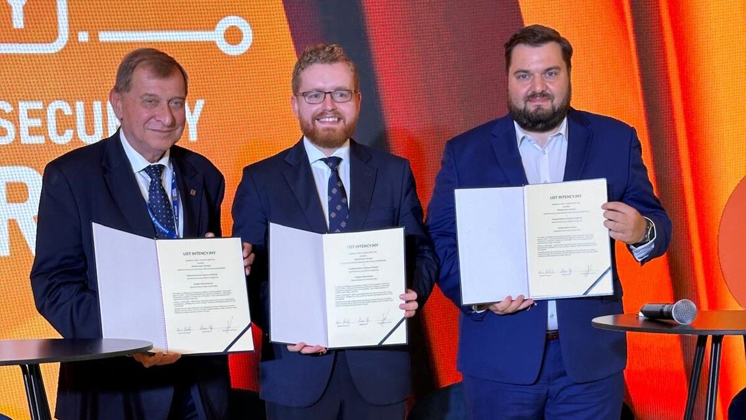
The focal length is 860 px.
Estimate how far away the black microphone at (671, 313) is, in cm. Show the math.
Edge pixels: (642, 306), (697, 314)
True size across the line of sight ~ 16.6 cm
Apparent size = sqrt((697 - 642)**2 + (314 - 306)**2) = 56 px
Distance from the camera = focal length * true size / apparent size = 860 * 16.6 / 56 = 254.9 cm
